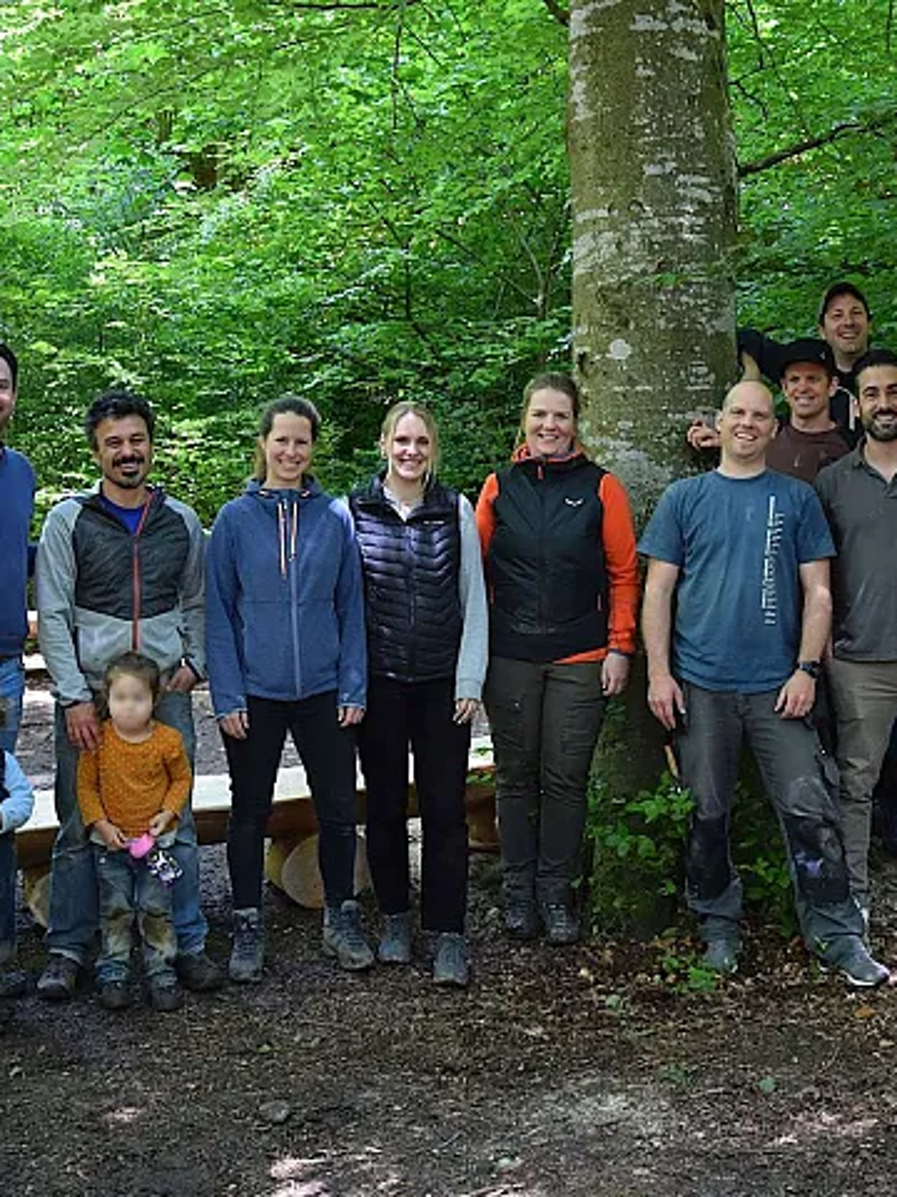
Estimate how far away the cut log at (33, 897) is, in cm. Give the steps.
Opposite edges: (40, 866), (40, 927)
Actual span ≈ 24.3 cm
Span in pixels = 927 − 866 = 61 px
Focal length ≈ 1340 px
Distance from the camera = focal length × actual span ÷ span in pixels = 1340 × 24.3 ÷ 61 = 533.8 cm
